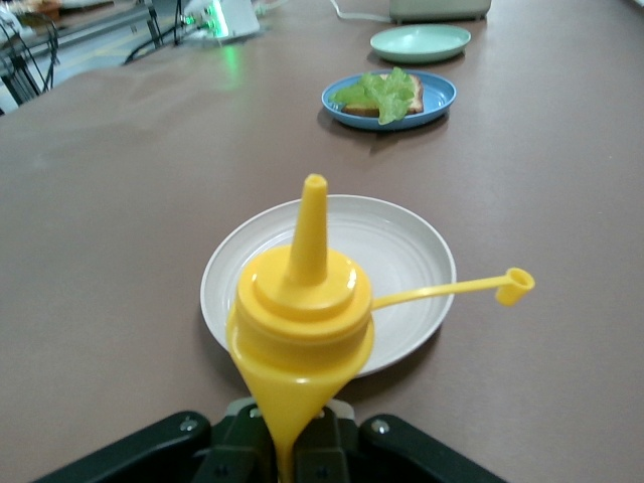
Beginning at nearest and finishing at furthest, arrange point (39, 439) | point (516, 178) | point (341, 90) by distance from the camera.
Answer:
point (39, 439) < point (516, 178) < point (341, 90)

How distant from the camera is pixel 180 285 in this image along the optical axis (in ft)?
1.136

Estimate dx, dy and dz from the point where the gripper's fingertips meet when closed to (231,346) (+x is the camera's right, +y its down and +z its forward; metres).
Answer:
(-0.015, -0.031, -0.057)

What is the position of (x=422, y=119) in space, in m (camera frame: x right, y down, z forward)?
(0.131, -0.167, 0.522)

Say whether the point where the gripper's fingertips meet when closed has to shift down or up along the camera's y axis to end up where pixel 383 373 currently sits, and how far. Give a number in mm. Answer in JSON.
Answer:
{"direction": "down", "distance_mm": 29}

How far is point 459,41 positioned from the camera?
785 millimetres

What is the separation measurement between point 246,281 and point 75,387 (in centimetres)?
25.0

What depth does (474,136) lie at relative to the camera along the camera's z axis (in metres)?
0.505

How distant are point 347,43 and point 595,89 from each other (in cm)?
53.2

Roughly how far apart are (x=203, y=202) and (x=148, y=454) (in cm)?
37.3

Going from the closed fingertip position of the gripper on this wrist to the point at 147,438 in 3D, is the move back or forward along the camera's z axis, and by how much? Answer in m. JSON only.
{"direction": "back", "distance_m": 0.059}

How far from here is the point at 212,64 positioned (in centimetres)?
87.7

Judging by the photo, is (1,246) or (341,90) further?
(341,90)

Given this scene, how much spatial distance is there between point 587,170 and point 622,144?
8.3 cm

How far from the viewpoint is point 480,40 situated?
827mm

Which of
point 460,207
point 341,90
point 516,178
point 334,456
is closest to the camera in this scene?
point 334,456

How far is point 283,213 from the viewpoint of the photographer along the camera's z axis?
379mm

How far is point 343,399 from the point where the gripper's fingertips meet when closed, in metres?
0.100

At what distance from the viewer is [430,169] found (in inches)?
17.92

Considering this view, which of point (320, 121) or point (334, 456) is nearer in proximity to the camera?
point (334, 456)

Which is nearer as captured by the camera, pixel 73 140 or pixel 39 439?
pixel 39 439

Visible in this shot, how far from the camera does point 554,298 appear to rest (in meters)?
0.297

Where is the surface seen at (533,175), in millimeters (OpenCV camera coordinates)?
(231, -74, 426)

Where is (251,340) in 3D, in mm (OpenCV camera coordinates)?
(-19, 25, 101)

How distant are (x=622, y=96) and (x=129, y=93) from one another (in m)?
0.860

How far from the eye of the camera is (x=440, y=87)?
60.2 cm

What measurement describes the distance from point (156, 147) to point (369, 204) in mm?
367
